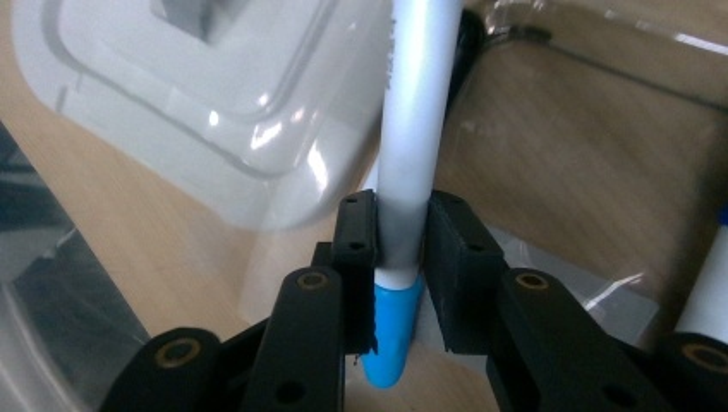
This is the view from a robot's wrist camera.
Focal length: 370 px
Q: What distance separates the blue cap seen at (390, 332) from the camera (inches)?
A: 4.5in, roughly.
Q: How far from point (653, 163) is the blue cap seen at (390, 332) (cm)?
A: Best guess: 9.8cm.
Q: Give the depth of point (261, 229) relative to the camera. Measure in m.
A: Looks like 0.154m.
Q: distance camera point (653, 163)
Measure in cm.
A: About 11.7cm.
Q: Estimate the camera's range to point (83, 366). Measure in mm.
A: It's about 194mm away.
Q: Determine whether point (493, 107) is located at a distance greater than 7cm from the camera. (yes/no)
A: yes
